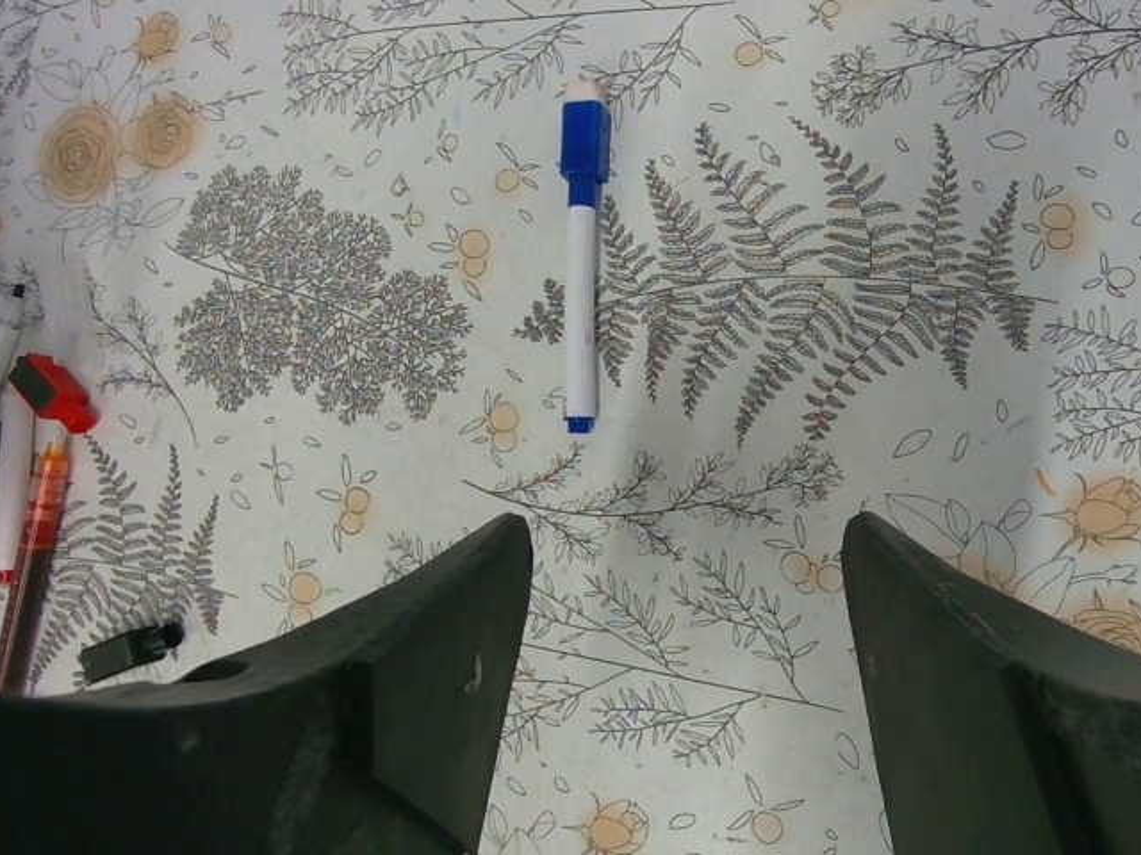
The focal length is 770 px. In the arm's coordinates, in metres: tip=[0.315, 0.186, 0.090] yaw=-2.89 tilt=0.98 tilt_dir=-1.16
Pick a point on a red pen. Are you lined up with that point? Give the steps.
Red pen: pixel (29, 561)
Going straight down, the gripper lands at: (753, 521)
Gap right in the image ≈ -0.271 m
Gap up in the image ≈ -0.017 m
Image right, in the arm's axes = (cos(yaw), sin(yaw)) = (cos(-2.89), sin(-2.89)) = (-0.969, -0.249)
Image up, in the arm's axes = (-sin(yaw), cos(yaw)) = (0.249, -0.969)
Move = gap right · image right + gap up · image up = -0.271 · (-0.969, -0.249) + (-0.017) · (0.249, -0.969) = (0.258, 0.084) m
Goal = tip + move = (0.315, 0.186) + (0.258, 0.084) = (0.573, 0.270) m
Distance to move = √(0.258² + 0.084²) = 0.271 m
Lined up (within 0.02 m)? 0.271 ≥ 0.02, so no
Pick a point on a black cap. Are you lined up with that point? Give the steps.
Black cap: pixel (131, 649)
Going straight down, the gripper lands at: (753, 521)
Gap right in the image ≈ -0.217 m
Gap up in the image ≈ -0.046 m
Image right, in the arm's axes = (cos(yaw), sin(yaw)) = (cos(-2.89), sin(-2.89)) = (-0.969, -0.249)
Image up, in the arm's axes = (-sin(yaw), cos(yaw)) = (0.249, -0.969)
Move = gap right · image right + gap up · image up = -0.217 · (-0.969, -0.249) + (-0.046) · (0.249, -0.969) = (0.199, 0.099) m
Goal = tip + move = (0.315, 0.186) + (0.199, 0.099) = (0.514, 0.285) m
Distance to move = √(0.199² + 0.099²) = 0.222 m
Lined up (within 0.02 m)? 0.222 ≥ 0.02, so no
